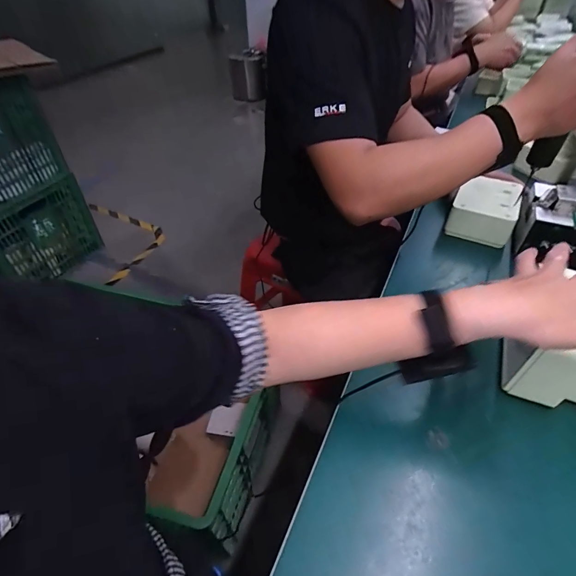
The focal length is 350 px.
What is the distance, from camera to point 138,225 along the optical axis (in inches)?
78.23

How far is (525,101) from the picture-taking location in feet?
1.454

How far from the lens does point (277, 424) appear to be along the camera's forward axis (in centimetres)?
110.9

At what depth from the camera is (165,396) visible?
9.46 inches

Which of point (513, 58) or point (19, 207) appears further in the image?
point (19, 207)

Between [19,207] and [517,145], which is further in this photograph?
[19,207]

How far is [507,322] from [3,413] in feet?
1.120

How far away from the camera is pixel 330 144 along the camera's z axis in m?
0.472

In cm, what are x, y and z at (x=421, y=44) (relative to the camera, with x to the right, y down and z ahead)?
(42.5, -77.5, 111.6)

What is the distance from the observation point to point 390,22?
0.575 metres

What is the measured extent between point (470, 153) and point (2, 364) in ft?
1.654

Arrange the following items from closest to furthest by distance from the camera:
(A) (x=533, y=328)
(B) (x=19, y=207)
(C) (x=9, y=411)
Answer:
(C) (x=9, y=411)
(A) (x=533, y=328)
(B) (x=19, y=207)

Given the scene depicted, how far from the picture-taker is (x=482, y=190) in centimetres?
64.7

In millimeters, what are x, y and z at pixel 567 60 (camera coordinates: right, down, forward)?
(331, -269, 416)

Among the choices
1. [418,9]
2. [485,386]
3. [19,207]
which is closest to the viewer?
[485,386]

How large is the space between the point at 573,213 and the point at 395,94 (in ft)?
1.314

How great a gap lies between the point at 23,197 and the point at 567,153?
5.712 feet

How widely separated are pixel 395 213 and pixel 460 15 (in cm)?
195.3

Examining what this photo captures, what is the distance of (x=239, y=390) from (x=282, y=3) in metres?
0.624

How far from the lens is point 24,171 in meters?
1.399

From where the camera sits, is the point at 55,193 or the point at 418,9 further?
the point at 55,193

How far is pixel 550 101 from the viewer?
0.424 meters

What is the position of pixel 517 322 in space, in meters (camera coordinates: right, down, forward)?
(0.188, 0.029, 0.289)
